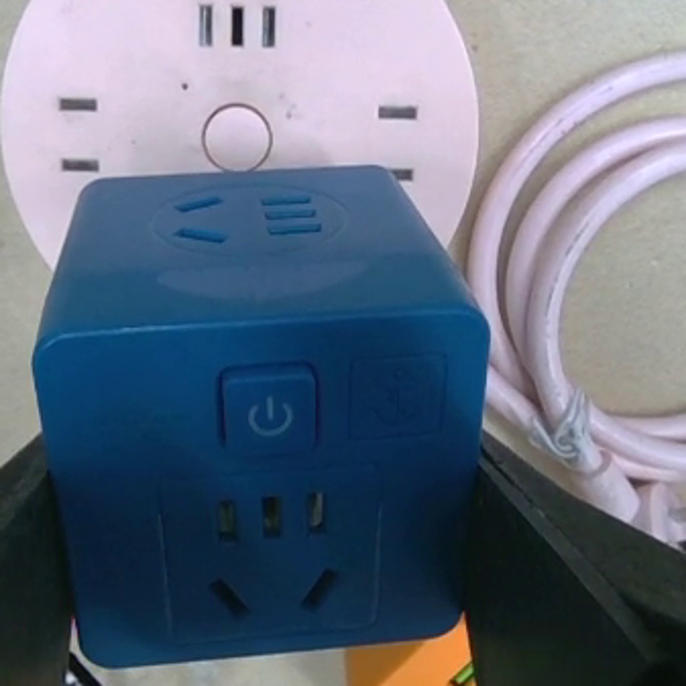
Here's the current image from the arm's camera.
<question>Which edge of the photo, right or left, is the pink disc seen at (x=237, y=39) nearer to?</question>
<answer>left</answer>
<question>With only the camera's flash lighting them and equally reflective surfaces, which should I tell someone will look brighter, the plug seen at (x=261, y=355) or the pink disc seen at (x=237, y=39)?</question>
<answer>the plug</answer>
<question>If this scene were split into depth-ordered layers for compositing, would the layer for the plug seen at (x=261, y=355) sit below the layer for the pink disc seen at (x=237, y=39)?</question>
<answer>no</answer>
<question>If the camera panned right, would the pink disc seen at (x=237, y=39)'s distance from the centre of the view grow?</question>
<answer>yes</answer>
